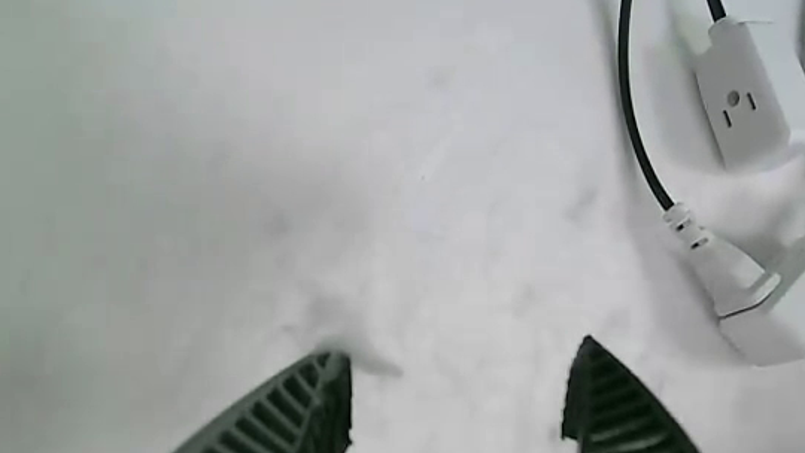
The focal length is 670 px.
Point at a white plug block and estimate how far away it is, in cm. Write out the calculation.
Position in the image: (768, 116)
Opposite edges: (754, 22), (800, 154)
Size in pixels = √((800 − 754)² + (154 − 22)²) = 140 px
Real size ≈ 4.3 cm
Distance from the camera = focal length × real size ÷ size in pixels = 670 × 4.3 ÷ 140 = 20.6 cm
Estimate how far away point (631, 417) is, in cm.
10.3
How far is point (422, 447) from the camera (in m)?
0.176
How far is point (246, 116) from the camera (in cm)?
18.0
